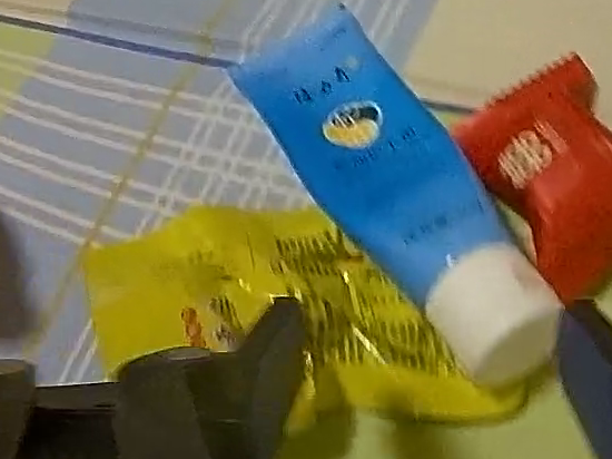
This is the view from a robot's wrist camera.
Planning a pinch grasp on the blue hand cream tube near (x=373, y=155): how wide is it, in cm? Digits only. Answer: 3.7
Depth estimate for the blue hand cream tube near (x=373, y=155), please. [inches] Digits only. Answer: 9.3
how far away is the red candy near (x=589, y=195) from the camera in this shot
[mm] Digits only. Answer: 208
